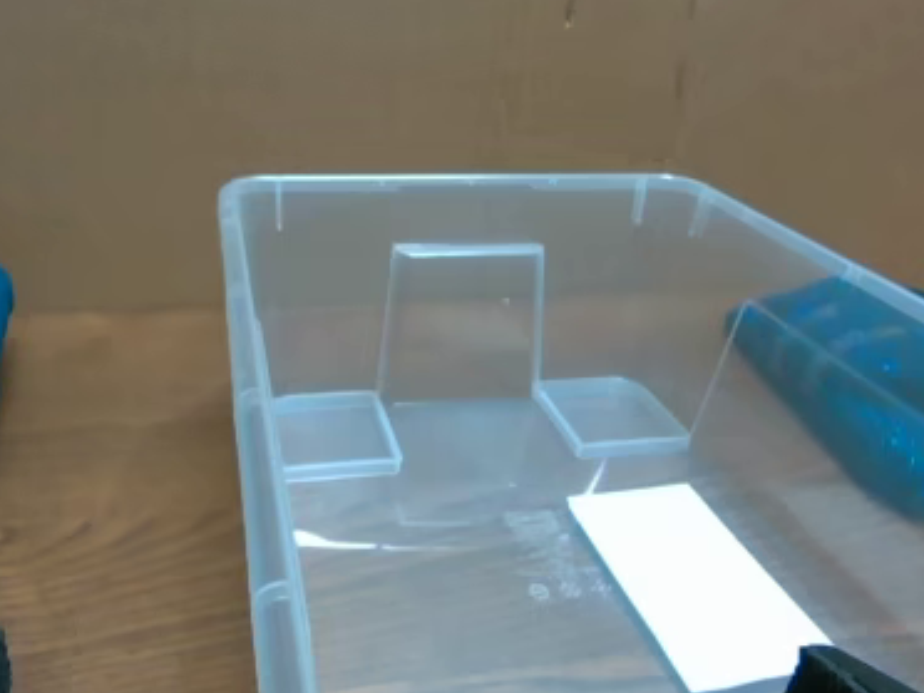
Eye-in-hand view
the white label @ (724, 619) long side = 11.8 cm
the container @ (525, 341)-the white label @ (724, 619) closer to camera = the white label
